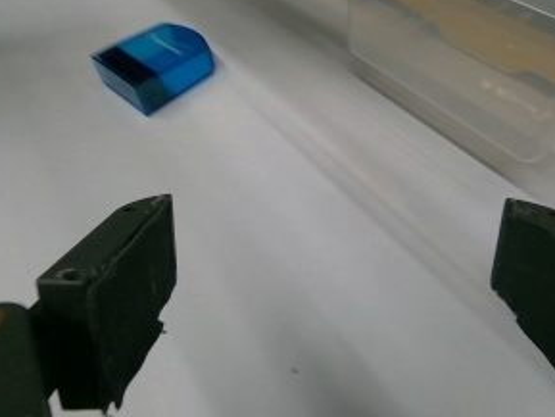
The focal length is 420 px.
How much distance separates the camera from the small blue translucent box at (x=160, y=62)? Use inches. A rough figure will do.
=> 10 inches
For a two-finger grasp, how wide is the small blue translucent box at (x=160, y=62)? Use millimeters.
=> 64 millimeters
